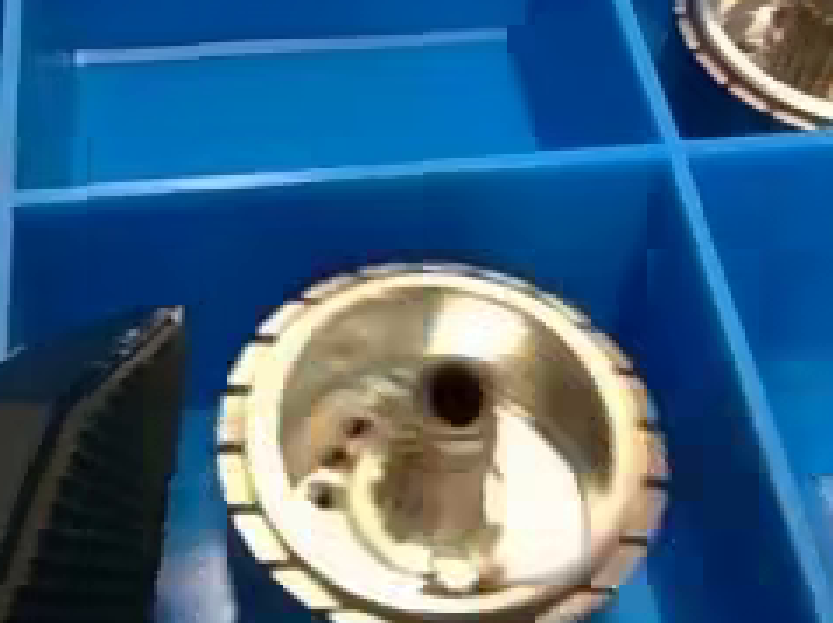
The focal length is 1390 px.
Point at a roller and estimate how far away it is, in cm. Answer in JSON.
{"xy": [439, 474], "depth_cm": 11.3}
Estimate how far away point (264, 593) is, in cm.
11.2
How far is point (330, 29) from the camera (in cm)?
17.0
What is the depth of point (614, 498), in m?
0.114
